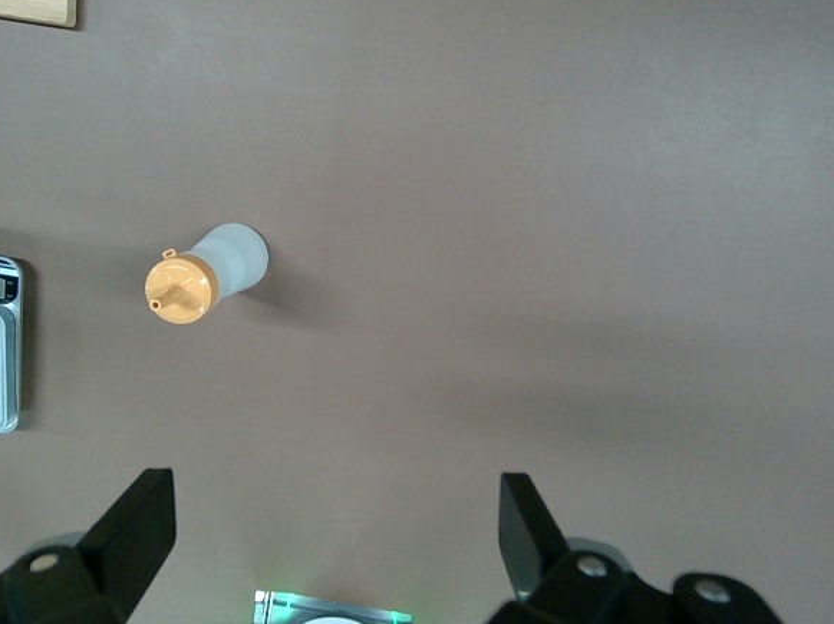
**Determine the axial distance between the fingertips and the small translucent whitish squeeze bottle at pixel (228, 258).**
Something like 13.2 in.

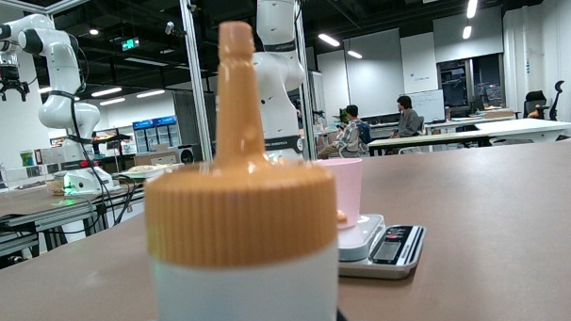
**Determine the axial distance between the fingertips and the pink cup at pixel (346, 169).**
Something like 11.0 in.

